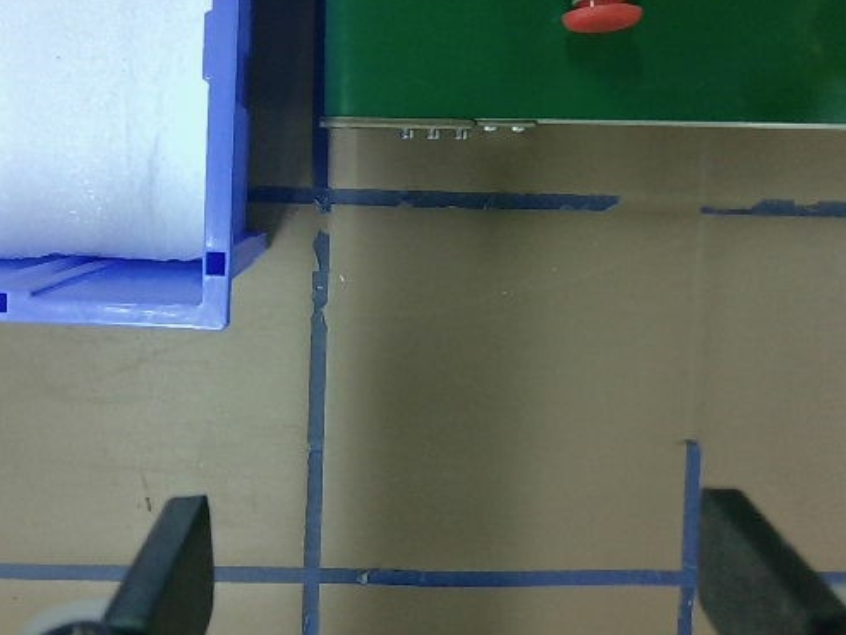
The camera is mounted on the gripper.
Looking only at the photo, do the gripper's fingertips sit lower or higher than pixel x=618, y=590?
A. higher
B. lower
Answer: A
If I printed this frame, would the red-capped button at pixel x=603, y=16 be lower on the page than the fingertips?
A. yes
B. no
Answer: B
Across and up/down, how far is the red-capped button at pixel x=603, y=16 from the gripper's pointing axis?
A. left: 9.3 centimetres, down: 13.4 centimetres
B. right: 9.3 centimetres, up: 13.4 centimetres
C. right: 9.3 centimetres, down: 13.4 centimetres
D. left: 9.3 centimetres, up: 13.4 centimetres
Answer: B
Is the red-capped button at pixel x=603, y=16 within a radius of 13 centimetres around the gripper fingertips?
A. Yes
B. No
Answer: B
